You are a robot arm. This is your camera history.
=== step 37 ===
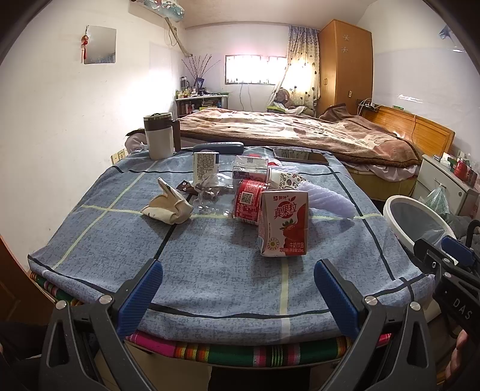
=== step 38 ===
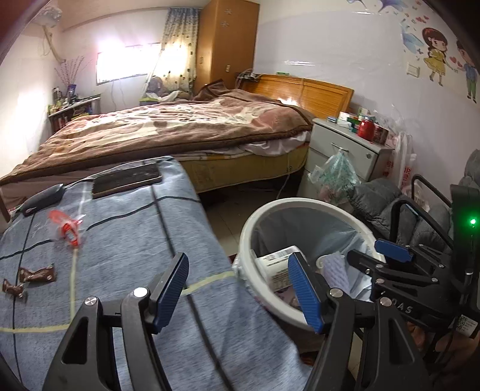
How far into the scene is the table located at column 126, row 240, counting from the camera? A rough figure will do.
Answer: 9 in, roughly.
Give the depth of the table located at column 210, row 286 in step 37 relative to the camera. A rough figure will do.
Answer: I'd say 7 in.
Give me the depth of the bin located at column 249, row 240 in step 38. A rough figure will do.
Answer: I'd estimate 10 in.
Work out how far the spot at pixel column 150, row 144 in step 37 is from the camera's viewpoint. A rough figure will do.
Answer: Depth: 18 in.
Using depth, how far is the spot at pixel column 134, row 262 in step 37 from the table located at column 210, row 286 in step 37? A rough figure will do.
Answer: Roughly 4 in in a straight line.
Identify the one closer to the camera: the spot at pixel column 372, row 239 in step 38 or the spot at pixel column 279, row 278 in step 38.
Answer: The spot at pixel column 279, row 278 in step 38 is closer.
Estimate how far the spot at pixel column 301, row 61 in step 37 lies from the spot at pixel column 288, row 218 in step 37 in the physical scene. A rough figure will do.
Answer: They're about 118 in apart.
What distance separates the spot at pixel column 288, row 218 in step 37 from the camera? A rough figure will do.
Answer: About 8 in from the camera.
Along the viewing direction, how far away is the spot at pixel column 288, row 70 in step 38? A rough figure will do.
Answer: Maybe 54 in.
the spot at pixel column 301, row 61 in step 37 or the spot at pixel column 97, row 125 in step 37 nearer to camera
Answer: The spot at pixel column 97, row 125 in step 37 is closer.
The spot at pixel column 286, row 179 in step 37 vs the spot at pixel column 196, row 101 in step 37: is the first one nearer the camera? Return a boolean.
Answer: true
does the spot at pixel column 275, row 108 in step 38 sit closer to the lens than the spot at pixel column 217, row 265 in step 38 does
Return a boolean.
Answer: false
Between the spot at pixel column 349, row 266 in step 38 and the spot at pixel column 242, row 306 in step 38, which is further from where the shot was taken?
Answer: The spot at pixel column 349, row 266 in step 38, it's more distant.
